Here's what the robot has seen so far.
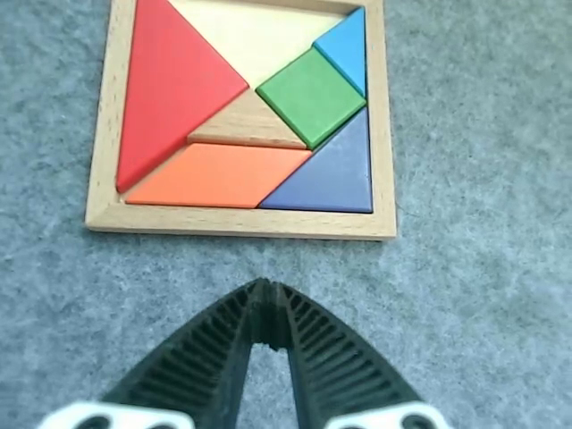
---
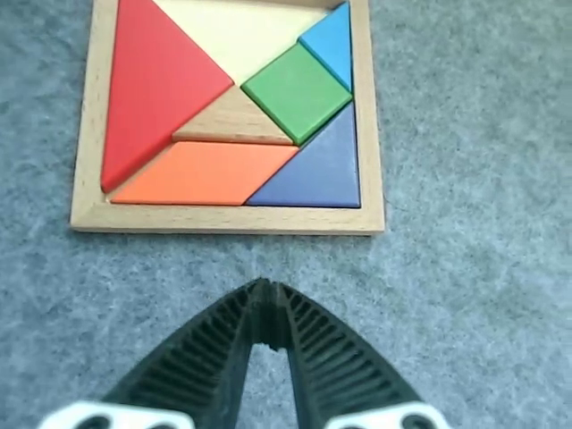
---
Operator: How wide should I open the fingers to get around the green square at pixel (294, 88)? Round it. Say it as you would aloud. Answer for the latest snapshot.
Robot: four centimetres
